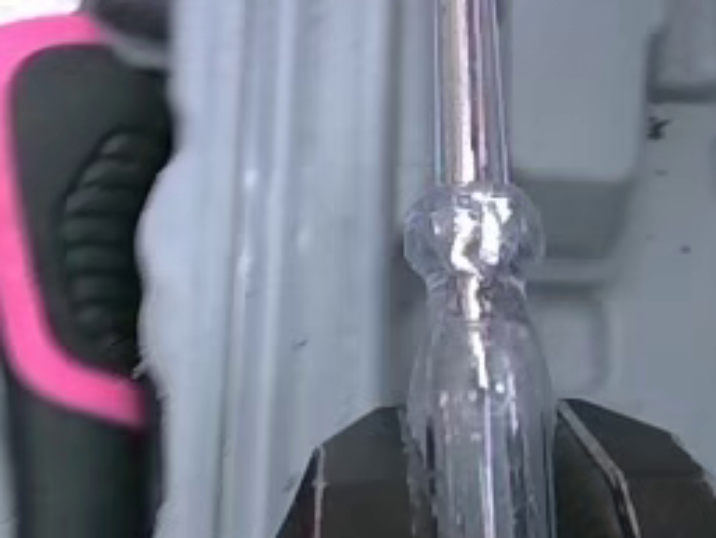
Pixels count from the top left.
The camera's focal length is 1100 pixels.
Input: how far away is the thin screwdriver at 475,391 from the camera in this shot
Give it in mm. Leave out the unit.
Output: 93
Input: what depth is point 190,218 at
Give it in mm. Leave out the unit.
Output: 109
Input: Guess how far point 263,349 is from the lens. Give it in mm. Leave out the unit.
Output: 107
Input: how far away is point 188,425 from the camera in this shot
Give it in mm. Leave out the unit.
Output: 103
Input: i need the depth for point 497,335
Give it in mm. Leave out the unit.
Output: 97
